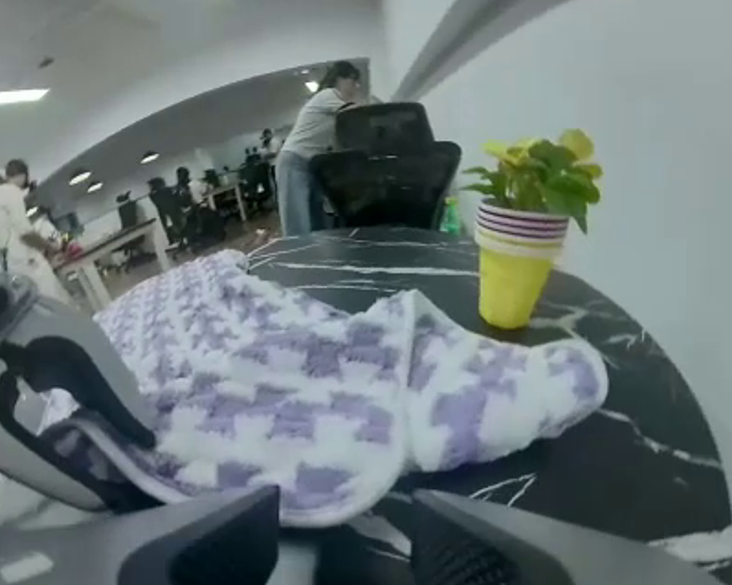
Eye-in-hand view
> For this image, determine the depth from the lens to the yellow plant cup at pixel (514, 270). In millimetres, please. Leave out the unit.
211
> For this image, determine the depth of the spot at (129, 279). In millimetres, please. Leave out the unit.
3295
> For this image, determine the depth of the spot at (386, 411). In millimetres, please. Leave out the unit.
129
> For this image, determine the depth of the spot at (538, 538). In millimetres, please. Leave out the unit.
40
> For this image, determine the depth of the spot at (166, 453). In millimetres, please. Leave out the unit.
120
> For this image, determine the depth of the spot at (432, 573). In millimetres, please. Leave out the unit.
58
